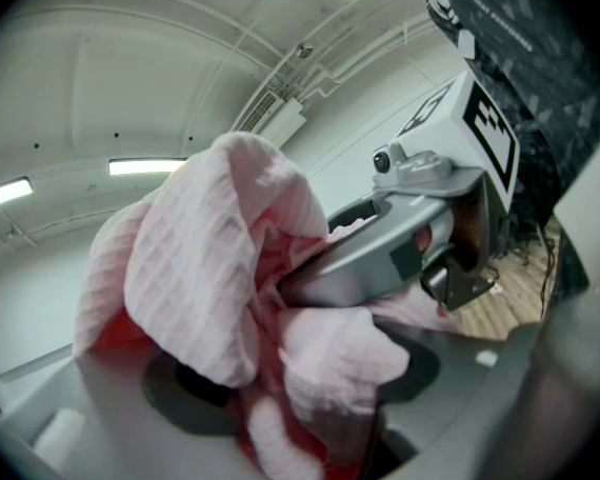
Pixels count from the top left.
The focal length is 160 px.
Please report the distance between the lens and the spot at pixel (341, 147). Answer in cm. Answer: 211.0 cm
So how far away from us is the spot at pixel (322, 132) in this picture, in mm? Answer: 2174 mm
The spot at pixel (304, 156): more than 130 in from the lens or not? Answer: No
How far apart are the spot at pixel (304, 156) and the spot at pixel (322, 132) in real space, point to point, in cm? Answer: 48.2 cm
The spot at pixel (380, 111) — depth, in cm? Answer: 166.4 cm
